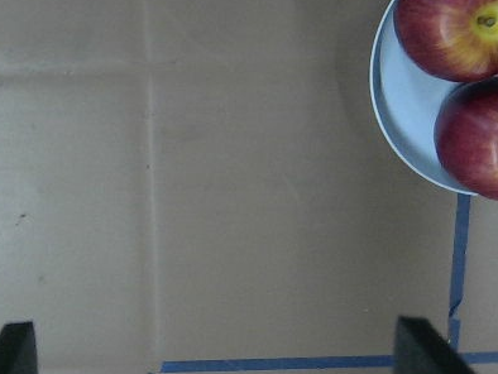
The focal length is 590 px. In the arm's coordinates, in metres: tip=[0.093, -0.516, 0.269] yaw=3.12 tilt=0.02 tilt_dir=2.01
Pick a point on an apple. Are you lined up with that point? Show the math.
Apple: pixel (467, 3)
Spot straight below the gripper: (183, 157)
Error right in the image ≈ 0.163 m
Error up in the image ≈ 0.102 m
Image right, in the arm's axes = (cos(yaw), sin(yaw)) = (cos(3.12), sin(3.12)) = (-1.000, 0.022)
Image up, in the arm's axes = (-sin(yaw), cos(yaw)) = (-0.022, -1.000)
Move = error right · image right + error up · image up = 0.163 · (-1.000, 0.022) + 0.102 · (-0.022, -1.000) = (-0.165, -0.098) m
Goal = tip + move = (0.093, -0.516) + (-0.165, -0.098) = (-0.072, -0.614) m
Length of the move = √((-0.165)² + (-0.098)²) = 0.192 m
Lined up (within 0.02 m)? 0.192 ≥ 0.02, so no
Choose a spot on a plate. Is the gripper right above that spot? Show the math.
Plate: pixel (408, 96)
Spot straight below the gripper: (183, 157)
Error right in the image ≈ 0.158 m
Error up in the image ≈ 0.042 m
Image right, in the arm's axes = (cos(yaw), sin(yaw)) = (cos(3.12), sin(3.12)) = (-1.000, 0.022)
Image up, in the arm's axes = (-sin(yaw), cos(yaw)) = (-0.022, -1.000)
Move = error right · image right + error up · image up = 0.158 · (-1.000, 0.022) + 0.042 · (-0.022, -1.000) = (-0.159, -0.039) m
Goal = tip + move = (0.093, -0.516) + (-0.159, -0.039) = (-0.066, -0.555) m
Length of the move = √((-0.159)² + (-0.039)²) = 0.164 m
Lined up (within 0.02 m)? 0.164 ≥ 0.02, so no
